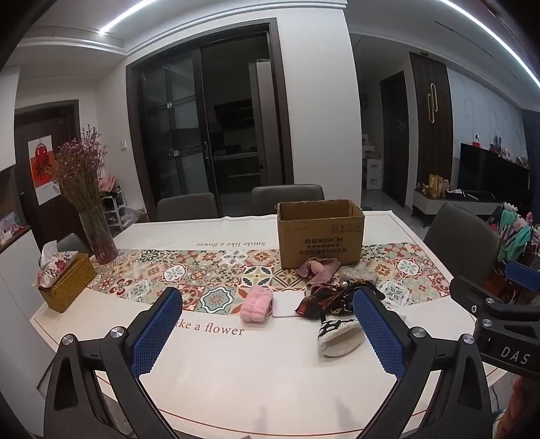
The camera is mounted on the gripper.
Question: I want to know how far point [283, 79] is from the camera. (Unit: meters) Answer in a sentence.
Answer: The depth is 1.34 meters.

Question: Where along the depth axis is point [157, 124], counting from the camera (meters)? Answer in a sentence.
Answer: The camera is 1.69 meters from point [157, 124].

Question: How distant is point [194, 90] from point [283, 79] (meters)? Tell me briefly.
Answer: 0.83 meters

